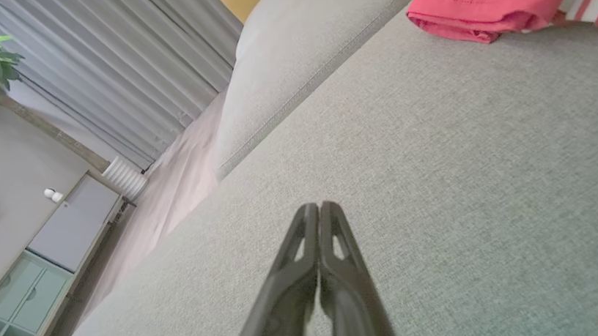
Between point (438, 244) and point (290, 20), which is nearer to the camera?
point (438, 244)

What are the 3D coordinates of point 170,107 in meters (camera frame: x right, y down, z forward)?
(-1.386, -0.654, 3.984)

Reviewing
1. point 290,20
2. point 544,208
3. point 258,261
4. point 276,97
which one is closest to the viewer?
point 544,208

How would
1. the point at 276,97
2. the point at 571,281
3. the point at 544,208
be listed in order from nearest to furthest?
the point at 571,281 → the point at 544,208 → the point at 276,97

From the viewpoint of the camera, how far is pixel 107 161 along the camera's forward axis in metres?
3.63

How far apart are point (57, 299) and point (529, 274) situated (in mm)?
2628

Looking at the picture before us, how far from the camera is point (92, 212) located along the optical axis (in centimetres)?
282.2

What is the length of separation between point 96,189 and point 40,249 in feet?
2.67

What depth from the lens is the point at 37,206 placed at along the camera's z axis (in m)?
2.88

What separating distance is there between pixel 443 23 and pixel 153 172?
379.0 centimetres

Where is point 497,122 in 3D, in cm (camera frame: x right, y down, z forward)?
(11.0, -2.5, 19.5)

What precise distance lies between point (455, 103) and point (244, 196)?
0.736ft

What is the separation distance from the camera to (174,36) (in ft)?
12.01

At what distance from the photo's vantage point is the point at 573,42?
192 mm

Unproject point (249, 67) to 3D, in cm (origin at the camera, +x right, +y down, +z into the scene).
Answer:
(-13.3, -27.1, 99.6)

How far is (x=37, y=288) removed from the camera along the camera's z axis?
2.09m

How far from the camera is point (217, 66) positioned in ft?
12.54

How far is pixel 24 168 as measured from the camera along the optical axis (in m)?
3.02

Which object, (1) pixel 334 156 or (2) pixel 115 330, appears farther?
(2) pixel 115 330

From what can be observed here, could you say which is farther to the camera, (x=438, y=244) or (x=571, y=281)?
(x=438, y=244)

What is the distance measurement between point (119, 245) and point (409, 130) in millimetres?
2868

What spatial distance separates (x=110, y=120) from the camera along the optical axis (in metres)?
4.00

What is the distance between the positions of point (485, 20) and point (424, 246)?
15.6cm
